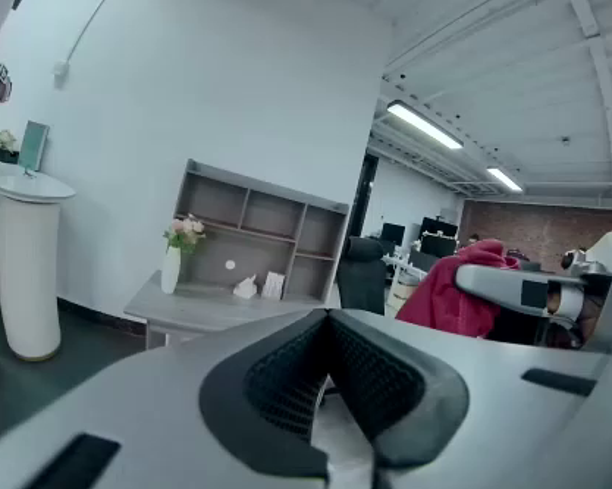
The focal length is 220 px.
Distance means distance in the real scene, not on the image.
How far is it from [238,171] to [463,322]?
1.189 m

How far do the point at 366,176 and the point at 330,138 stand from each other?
3063mm

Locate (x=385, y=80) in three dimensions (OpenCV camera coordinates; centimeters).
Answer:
(88.7, -187.8, 198.7)

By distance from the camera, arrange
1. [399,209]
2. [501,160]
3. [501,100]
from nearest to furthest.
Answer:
[501,100]
[501,160]
[399,209]

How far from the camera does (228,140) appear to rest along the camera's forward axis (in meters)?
1.078

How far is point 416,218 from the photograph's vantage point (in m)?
4.644

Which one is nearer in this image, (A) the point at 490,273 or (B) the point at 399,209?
(A) the point at 490,273

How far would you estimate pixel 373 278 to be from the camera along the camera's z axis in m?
1.709

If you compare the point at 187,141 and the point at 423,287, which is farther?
the point at 187,141

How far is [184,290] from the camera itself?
103.3 centimetres

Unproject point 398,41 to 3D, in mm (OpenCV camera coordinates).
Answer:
(803, -1810, 1360)

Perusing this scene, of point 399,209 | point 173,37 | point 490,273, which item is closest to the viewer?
point 490,273

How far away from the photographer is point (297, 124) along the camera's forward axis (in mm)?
1166

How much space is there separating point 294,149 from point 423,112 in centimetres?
230.3

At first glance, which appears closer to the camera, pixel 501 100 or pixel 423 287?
pixel 423 287

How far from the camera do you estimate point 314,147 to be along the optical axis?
123.3 centimetres

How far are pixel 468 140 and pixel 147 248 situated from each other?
4108 millimetres

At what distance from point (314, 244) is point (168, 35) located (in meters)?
1.504

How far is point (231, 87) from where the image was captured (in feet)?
3.294

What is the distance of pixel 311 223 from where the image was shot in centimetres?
131.2

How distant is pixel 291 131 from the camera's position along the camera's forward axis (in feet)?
3.831

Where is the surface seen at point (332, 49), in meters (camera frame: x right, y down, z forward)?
(0.141, -1.277, 1.099)

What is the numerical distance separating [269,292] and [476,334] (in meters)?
1.146
